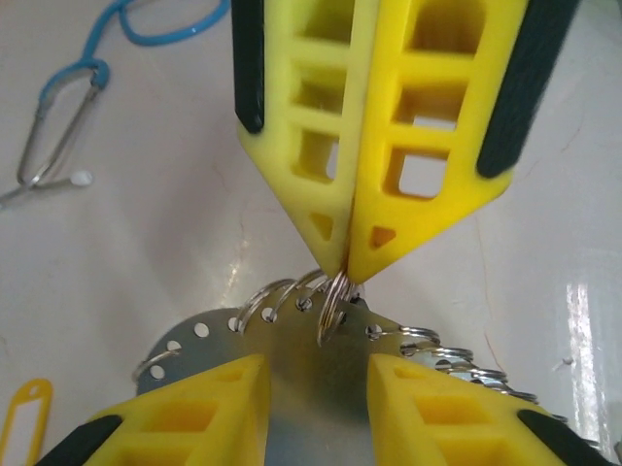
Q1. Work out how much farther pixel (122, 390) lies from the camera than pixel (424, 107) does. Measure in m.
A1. 0.120 meters

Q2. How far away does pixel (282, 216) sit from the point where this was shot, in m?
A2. 0.231 meters

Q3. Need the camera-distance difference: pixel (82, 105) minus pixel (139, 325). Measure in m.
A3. 0.124 meters

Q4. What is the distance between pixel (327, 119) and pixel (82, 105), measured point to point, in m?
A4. 0.349 meters

